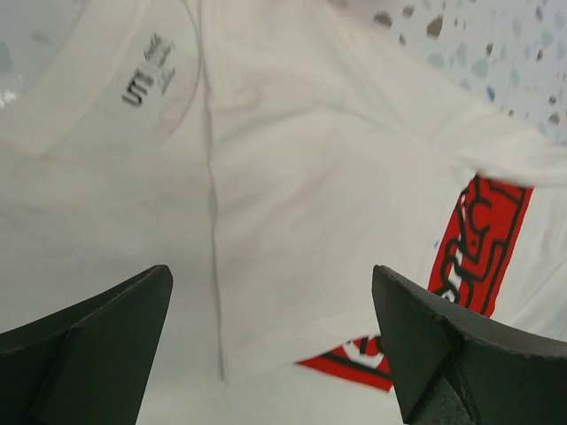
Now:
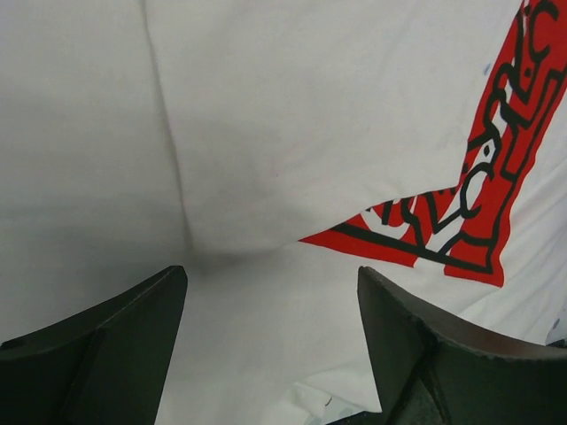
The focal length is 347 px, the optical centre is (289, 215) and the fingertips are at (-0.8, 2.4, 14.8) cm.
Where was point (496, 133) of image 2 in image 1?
[453, 286]
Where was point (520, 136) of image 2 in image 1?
[476, 288]
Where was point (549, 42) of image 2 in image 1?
[488, 222]
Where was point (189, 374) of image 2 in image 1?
out of view
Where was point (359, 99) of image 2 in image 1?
[339, 268]
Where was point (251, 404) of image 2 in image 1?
out of view
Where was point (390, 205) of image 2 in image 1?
[366, 340]
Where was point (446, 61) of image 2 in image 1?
[403, 240]
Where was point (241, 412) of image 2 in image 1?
out of view
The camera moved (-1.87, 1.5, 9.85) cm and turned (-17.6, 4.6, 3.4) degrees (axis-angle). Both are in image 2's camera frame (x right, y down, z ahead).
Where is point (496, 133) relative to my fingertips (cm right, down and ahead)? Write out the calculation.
Match in image 1: (453, 286)
Lens distortion: small
With the camera's turn undone = (453, 286) rotated by (17.6, -4.6, -3.4) degrees = (419, 169)
Parallax in x = 419 - 496 = -77 px
Pixels from centre = 419 - 289 = 130 px
Depth = (focal length * move right - pixels from centre * move ahead) / parallax = (347 * (-1.87) - 130 * 9.85) / (-77) = (-648.89 - 1280.5) / (-77) = -1929.39 / (-77) = 25.1 cm
Right of the camera ≈ 15.2 cm
Down from the camera ≈ -6.0 cm
From the fingertips = (right, down, depth) - fingertips = (15.2, -6.0, 25.1) - (-0.8, 2.4, 14.8) = (16.0, -8.4, 10.3) cm
If I closed now, would that point be between the fingertips? no
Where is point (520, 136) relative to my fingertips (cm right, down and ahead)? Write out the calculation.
Match in image 1: (476, 288)
Lens distortion: small
With the camera's turn undone = (476, 288) rotated by (17.6, -4.6, -3.4) degrees = (440, 170)
Parallax in x = 440 - 520 = -80 px
Pixels from centre = 440 - 289 = 151 px
Depth = (focal length * move right - pixels from centre * move ahead) / parallax = (347 * (-1.87) - 151 * 9.85) / (-80) = (-648.89 - 1487.35) / (-80) = -2136.24 / (-80) = 26.7 cm
Right of the camera ≈ 18.0 cm
Down from the camera ≈ -6.2 cm
From the fingertips = (right, down, depth) - fingertips = (18.0, -6.2, 26.7) - (-0.8, 2.4, 14.8) = (18.8, -8.6, 11.9) cm
If I closed now, would that point be between the fingertips? no
